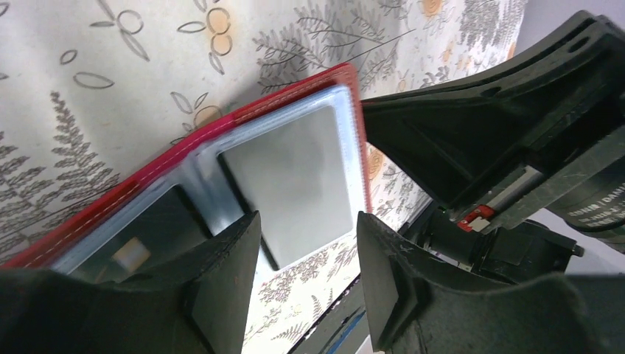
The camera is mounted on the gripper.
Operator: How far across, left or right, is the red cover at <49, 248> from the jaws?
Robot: 7.6 cm to the left
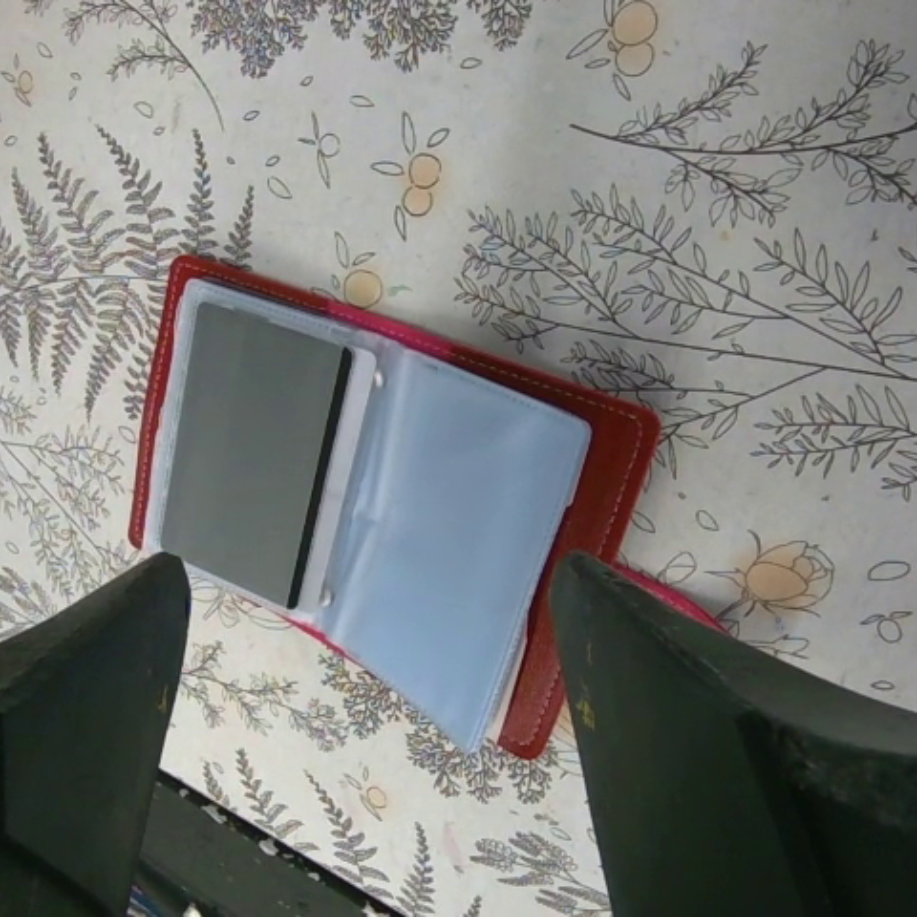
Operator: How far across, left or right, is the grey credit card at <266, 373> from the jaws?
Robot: 3.1 cm to the left
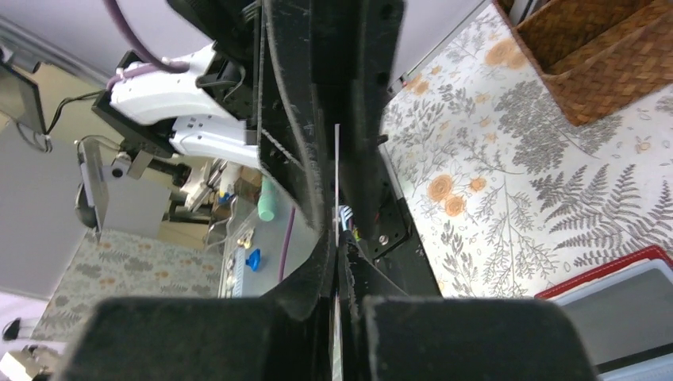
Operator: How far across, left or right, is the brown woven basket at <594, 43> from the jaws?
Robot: 28.7 cm to the right
